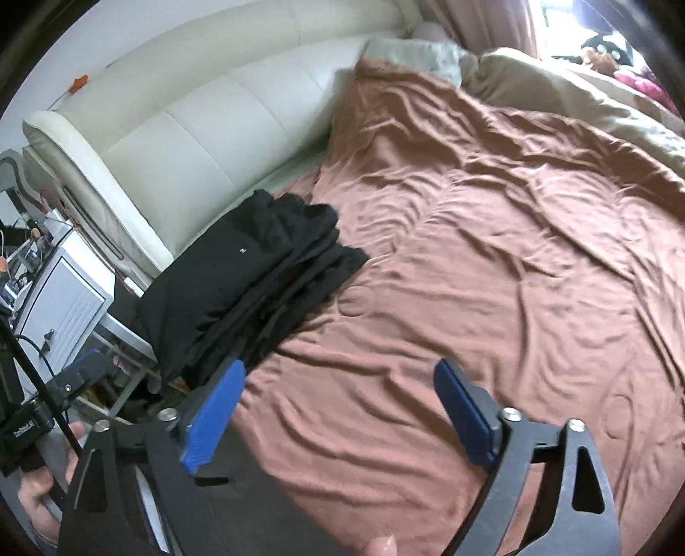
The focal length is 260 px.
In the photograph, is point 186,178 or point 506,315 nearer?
point 506,315

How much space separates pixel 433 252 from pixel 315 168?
593 millimetres

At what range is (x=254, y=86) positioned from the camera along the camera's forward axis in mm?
715

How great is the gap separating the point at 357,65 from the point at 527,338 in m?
1.164

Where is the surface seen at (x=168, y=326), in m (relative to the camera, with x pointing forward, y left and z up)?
(0.363, 0.271, -0.055)

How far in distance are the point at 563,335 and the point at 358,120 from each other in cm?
85.8

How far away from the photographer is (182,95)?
0.581 metres

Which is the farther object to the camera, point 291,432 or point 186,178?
point 186,178

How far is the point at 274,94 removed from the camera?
0.762 meters

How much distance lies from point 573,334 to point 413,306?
0.297m

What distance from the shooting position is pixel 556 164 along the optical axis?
53.9 centimetres

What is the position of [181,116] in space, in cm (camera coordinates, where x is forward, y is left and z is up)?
(60.6, 50.0, 54.4)

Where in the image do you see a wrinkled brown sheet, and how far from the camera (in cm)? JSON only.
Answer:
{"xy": [492, 257], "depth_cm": 46.4}

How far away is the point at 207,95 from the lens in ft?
2.080

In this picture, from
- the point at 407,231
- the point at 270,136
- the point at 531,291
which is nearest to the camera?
the point at 531,291

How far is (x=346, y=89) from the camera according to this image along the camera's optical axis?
911mm

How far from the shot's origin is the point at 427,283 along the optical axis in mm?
483

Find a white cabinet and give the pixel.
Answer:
(64,295)

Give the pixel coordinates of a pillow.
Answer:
(415, 56)

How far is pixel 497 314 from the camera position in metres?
0.402

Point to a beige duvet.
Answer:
[578,99]
